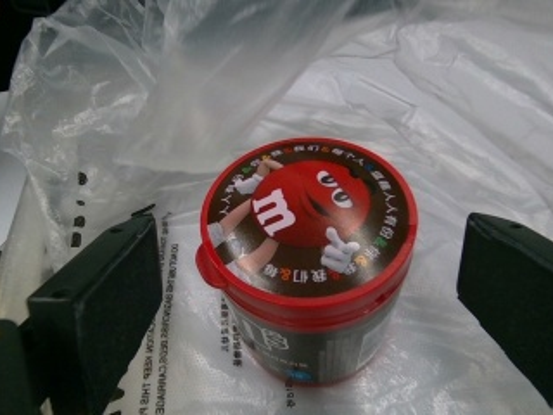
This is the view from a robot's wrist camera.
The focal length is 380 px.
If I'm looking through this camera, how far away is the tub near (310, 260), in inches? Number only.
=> 3.8
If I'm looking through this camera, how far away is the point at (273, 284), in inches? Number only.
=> 3.8
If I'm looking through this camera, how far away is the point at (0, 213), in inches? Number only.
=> 8.8
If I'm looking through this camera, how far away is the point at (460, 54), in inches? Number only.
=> 6.0
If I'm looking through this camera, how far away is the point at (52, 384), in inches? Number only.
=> 2.5
